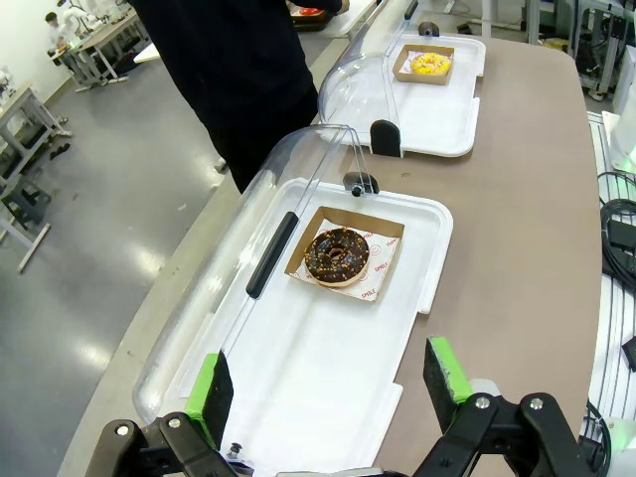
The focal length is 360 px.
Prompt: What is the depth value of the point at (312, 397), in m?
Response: 0.437 meters

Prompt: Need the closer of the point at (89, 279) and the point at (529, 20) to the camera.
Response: the point at (529, 20)

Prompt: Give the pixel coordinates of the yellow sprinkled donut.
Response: (428, 62)

